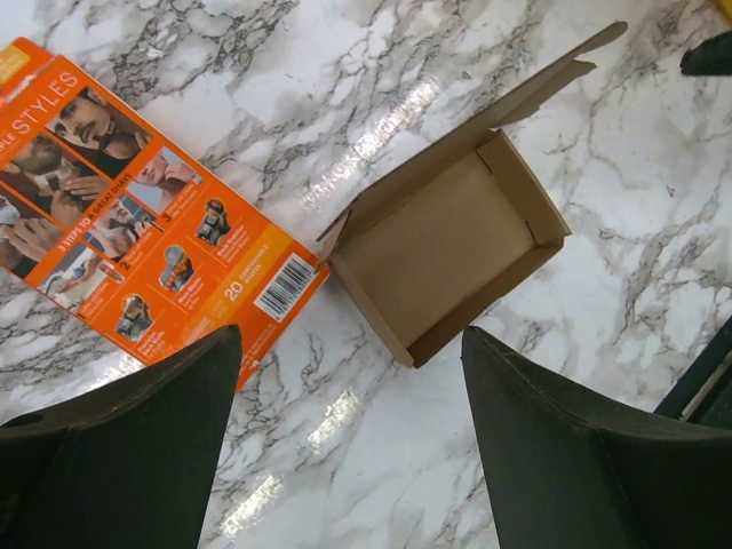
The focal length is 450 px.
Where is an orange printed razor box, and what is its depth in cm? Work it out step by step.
Pixel: (120, 228)
Endpoints: (57, 302), (177, 147)
Size in pixels = √((177 − 57)² + (302 − 147)²) = 196 px
Physical size ≈ 9.7 cm
Distance = focal length × physical size / size in pixels = 450 × 9.7 / 196 = 22.3 cm
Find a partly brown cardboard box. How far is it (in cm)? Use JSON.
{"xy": [443, 235], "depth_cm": 29.2}
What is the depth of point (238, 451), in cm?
26.0
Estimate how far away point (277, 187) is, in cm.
26.9
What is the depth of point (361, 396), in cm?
27.8
